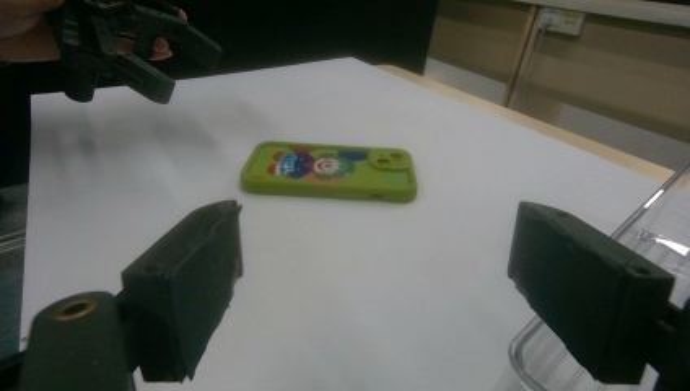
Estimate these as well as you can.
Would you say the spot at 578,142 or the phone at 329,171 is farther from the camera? The spot at 578,142 is the more distant one.
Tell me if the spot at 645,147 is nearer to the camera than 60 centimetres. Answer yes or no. no
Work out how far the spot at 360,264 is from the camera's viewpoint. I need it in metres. Approximately 0.239 metres.
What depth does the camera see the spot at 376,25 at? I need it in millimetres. Estimated at 1441 millimetres.
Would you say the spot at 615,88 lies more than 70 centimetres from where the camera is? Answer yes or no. yes
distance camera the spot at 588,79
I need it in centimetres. Estimated at 147.1 centimetres.
